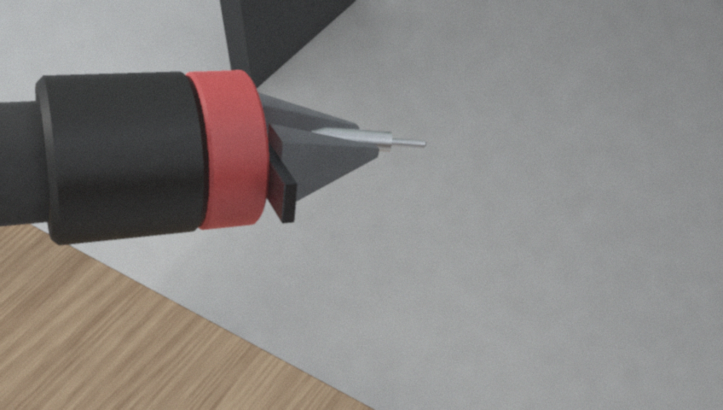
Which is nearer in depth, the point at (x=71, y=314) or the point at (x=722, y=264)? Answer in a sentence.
The point at (x=71, y=314) is closer to the camera.
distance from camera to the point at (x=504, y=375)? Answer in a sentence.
I'd estimate 5.9 feet.
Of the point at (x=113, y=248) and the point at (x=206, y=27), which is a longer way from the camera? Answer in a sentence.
The point at (x=206, y=27) is the farther one.
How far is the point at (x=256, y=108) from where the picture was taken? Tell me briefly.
Looks like 1.2 feet.
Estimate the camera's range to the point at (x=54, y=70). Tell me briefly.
Roughly 8.6 feet.
